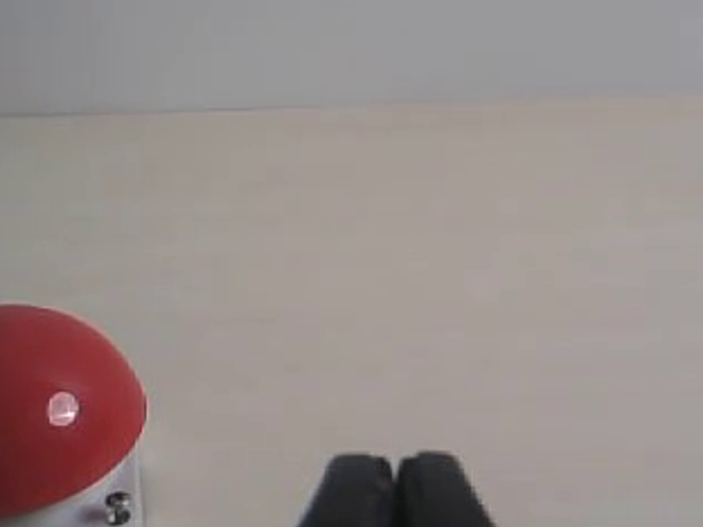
Taking depth into account, the spot at x=176, y=7 and the red button at x=1, y=406 are 40.4 centimetres apart.
Straight-line distance, the spot at x=280, y=102 to the spot at x=553, y=338: 30.7 centimetres.
Looking through the camera, the red button at x=1, y=406 is about 34.8 centimetres away.
Measured from the camera, the closer of the spot at x=553, y=338 and the spot at x=37, y=1 is the spot at x=553, y=338.
From the lens, the spot at x=176, y=7 is about 69.7 centimetres away.
The camera is separated from the spot at x=629, y=30 by 70.8 centimetres.
The Euclidean distance from the spot at x=251, y=208 to the spot at x=23, y=158 measures 16.2 centimetres.
